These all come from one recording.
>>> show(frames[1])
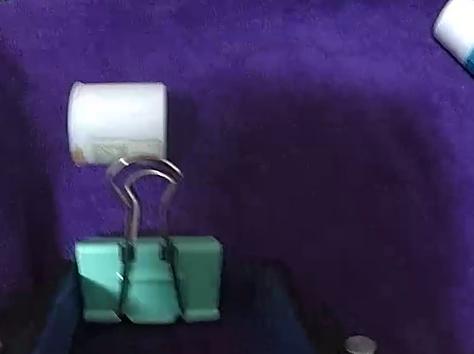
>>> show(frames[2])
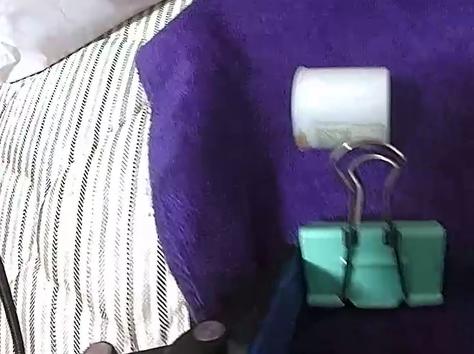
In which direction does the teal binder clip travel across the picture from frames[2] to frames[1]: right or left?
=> left
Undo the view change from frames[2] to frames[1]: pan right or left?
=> left
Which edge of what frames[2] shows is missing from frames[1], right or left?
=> left
